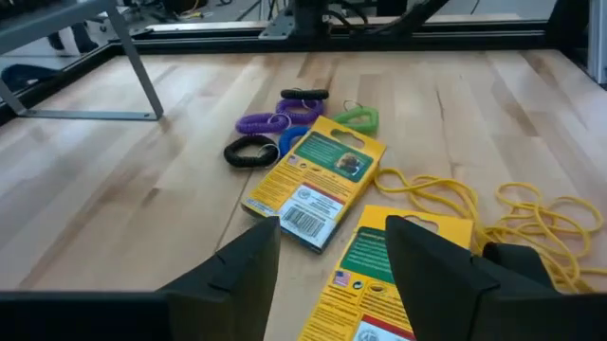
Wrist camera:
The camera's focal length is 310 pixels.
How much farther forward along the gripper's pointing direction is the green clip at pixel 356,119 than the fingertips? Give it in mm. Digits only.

232

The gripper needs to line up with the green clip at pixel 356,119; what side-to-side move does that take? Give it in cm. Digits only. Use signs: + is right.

4.2

